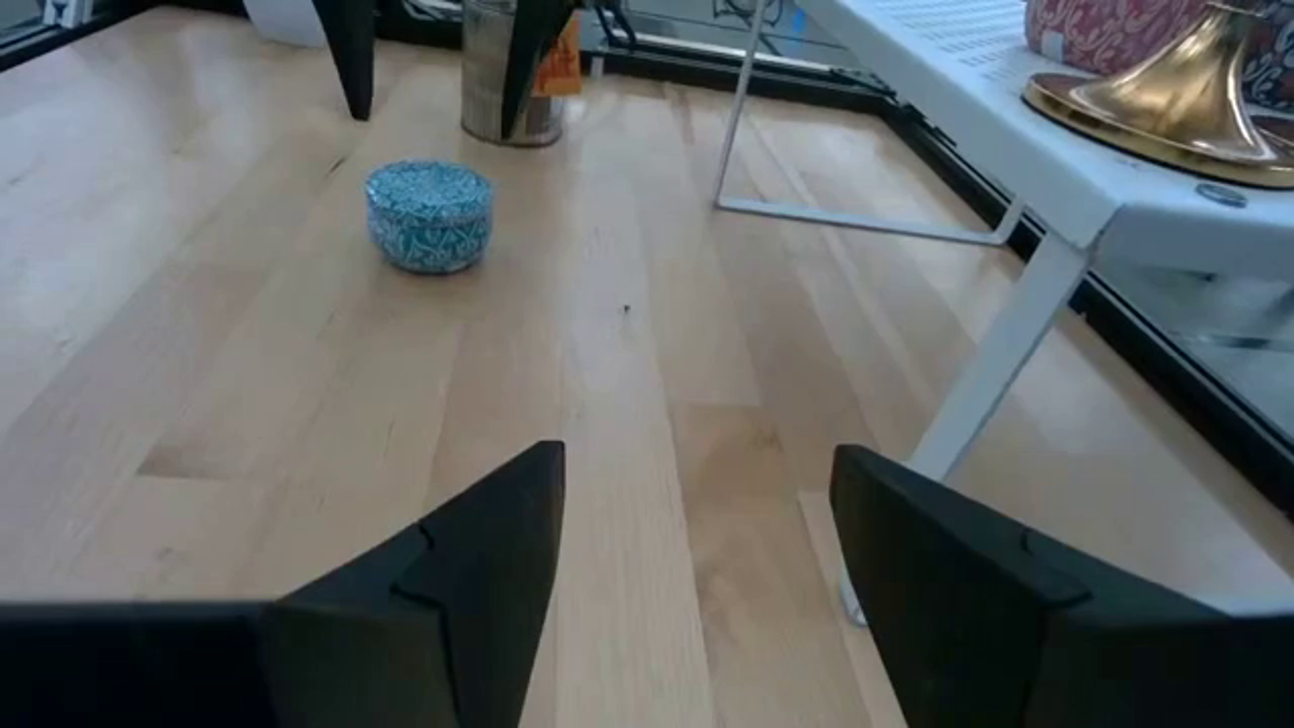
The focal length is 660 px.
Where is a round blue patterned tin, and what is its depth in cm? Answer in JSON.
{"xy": [429, 195], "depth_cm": 31.7}
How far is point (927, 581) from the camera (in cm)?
7.8
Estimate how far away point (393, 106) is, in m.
0.50
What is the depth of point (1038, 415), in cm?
32.9
